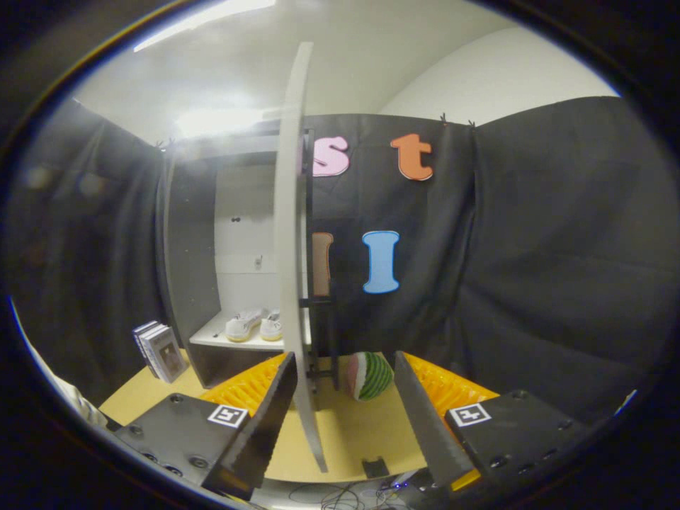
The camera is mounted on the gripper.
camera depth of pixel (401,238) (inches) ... 35.1
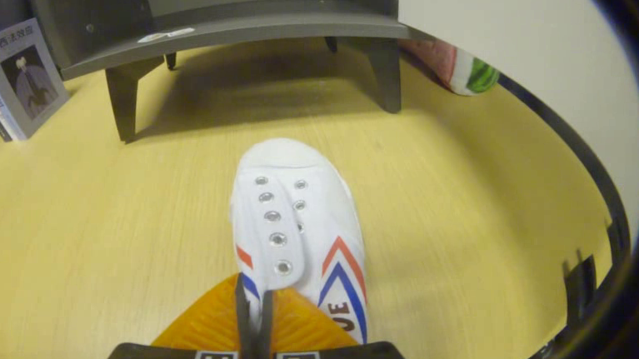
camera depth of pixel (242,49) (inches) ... 19.8
